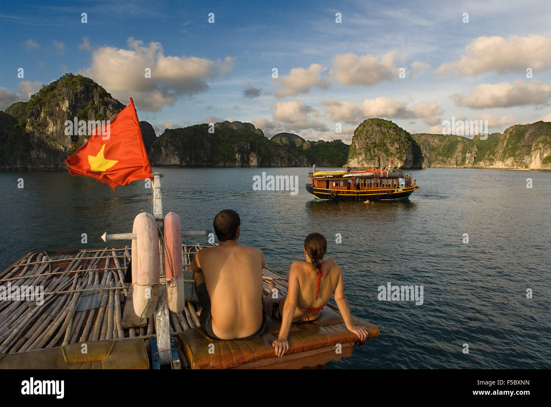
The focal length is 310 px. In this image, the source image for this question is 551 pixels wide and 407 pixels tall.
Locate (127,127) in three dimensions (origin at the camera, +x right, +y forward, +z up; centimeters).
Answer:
(-244, 519, 125)

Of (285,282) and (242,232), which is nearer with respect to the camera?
(285,282)

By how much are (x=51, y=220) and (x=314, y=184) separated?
34260mm

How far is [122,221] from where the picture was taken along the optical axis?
33.8 m

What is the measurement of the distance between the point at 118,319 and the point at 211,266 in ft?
12.9

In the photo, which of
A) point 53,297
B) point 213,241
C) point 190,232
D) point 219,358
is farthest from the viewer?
point 213,241

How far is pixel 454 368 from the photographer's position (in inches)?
388

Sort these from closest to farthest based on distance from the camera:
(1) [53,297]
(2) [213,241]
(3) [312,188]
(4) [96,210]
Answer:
(1) [53,297] < (2) [213,241] < (4) [96,210] < (3) [312,188]

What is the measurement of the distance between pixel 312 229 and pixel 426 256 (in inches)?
458

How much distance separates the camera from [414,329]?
12.4 metres

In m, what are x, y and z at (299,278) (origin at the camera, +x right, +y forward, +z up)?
(0.34, 4.59, -1.09)

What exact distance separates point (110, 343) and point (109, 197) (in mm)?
55143

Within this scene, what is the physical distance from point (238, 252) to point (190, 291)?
442 cm

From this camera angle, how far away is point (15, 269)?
438 inches

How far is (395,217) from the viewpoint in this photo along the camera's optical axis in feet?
121

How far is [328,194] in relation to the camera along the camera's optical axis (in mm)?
48469

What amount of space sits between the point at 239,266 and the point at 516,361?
38.3 ft

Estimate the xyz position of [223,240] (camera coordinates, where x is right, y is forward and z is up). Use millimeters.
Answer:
(-714, 4324, -510)

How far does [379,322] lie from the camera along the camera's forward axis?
42.3 ft

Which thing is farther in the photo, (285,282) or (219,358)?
(285,282)

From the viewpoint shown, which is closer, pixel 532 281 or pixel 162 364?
pixel 162 364

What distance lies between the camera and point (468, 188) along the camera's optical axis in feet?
259

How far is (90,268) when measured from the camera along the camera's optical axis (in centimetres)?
1095
